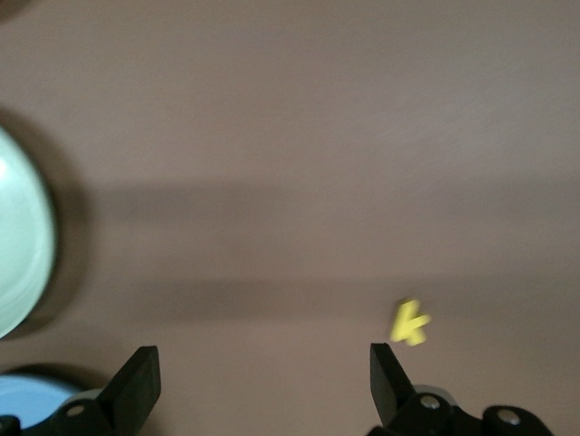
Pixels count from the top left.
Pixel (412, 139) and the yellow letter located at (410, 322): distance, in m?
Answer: ~0.142 metres
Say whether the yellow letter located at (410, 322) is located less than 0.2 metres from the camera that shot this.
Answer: Nope
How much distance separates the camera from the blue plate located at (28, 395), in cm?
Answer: ~30.5 centimetres
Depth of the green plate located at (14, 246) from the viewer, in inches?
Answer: ~11.1 inches
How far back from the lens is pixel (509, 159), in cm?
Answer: ~26.8 centimetres
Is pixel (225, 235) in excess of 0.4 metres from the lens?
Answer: Nope
